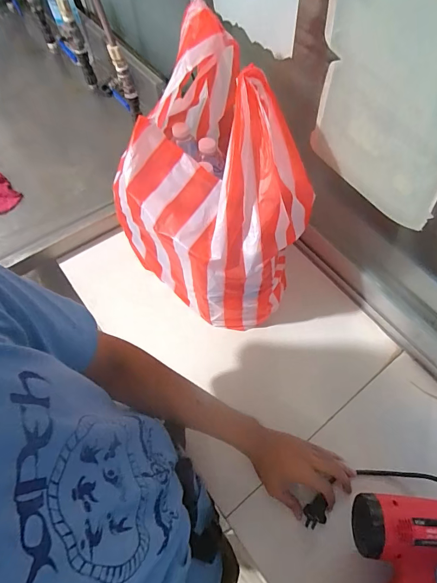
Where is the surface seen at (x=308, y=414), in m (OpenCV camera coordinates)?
(0.159, 0.213, 0.598)

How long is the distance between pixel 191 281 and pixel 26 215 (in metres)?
0.460

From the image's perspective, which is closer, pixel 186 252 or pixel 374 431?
pixel 186 252

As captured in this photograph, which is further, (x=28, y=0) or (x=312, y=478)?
(x=28, y=0)

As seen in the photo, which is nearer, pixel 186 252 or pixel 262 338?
pixel 186 252

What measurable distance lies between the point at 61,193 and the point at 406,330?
2.613ft

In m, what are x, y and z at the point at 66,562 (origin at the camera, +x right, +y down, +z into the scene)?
(-0.096, 0.177, 0.249)

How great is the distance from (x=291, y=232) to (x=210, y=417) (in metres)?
0.303

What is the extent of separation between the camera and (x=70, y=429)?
0.963 feet

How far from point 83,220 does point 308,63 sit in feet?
1.992

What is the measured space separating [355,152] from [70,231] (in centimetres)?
58.3

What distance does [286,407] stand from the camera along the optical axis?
61.2 centimetres

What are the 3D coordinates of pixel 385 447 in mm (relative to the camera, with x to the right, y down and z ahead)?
(299, 279, 595)

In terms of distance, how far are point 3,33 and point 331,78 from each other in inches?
53.24

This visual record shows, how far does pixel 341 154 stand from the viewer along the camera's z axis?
0.551m

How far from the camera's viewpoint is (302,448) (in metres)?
0.529

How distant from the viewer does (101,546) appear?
0.950ft

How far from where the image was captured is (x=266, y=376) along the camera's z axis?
64.1cm

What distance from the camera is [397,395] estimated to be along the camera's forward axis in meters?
0.618

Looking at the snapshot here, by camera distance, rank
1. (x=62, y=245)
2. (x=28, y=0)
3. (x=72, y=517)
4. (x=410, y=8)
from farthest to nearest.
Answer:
(x=28, y=0)
(x=62, y=245)
(x=410, y=8)
(x=72, y=517)

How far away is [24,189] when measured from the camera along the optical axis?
869mm

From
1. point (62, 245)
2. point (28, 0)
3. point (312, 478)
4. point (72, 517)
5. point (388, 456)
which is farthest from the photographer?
point (28, 0)

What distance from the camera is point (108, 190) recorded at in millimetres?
829
